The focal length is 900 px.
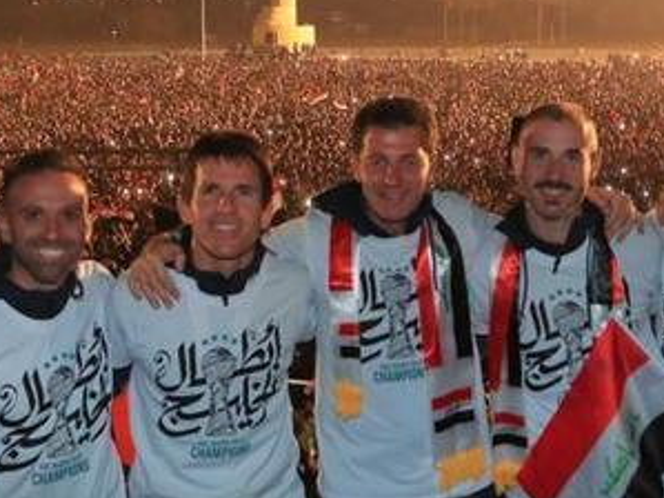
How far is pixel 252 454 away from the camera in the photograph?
127 inches

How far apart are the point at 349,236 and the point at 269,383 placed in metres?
0.62

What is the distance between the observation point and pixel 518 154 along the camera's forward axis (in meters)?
3.44

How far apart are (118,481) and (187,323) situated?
593mm

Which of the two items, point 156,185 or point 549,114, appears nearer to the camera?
point 549,114

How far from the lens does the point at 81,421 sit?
3049 millimetres

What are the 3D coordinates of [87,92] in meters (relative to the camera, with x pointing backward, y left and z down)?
(-47.24, 12.95, -8.36)

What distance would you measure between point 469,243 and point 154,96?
43195 mm

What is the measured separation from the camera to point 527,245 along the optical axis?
3.46 metres

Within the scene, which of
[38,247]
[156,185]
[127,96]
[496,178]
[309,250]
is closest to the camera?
[38,247]

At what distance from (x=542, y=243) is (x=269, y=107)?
38674mm

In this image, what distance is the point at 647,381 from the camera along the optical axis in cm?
330

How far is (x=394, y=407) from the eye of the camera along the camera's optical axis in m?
3.42

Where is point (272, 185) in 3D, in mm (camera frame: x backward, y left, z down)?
(-3361, 224, -242)

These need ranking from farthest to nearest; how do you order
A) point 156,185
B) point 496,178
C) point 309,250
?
point 496,178 → point 156,185 → point 309,250

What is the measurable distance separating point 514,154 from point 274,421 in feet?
4.45

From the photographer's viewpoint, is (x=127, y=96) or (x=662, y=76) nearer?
(x=127, y=96)

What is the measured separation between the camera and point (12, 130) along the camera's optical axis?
114ft

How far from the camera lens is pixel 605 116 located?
39214 millimetres

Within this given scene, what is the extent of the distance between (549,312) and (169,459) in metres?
1.50

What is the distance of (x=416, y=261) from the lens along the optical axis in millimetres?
3449

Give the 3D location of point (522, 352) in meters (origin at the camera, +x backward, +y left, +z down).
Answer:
(-3.46, -0.73, 0.39)
